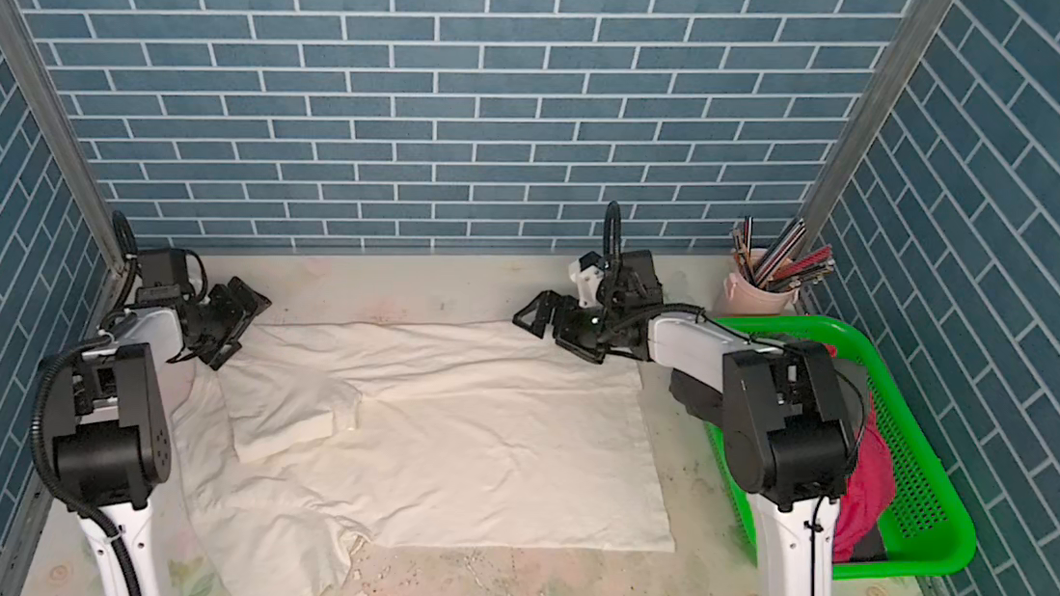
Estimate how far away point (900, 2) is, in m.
0.939
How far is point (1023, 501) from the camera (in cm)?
79.5
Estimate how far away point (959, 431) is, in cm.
88.9
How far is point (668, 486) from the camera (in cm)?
95.8
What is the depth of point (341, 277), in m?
1.218
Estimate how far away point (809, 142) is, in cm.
110.2
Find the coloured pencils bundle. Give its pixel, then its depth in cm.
(781, 260), 107.1 cm
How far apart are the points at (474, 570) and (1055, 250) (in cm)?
73.3
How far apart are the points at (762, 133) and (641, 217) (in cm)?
22.4
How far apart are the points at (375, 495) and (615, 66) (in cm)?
68.2
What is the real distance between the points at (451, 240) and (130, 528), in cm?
77.5
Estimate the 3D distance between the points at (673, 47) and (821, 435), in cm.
59.7
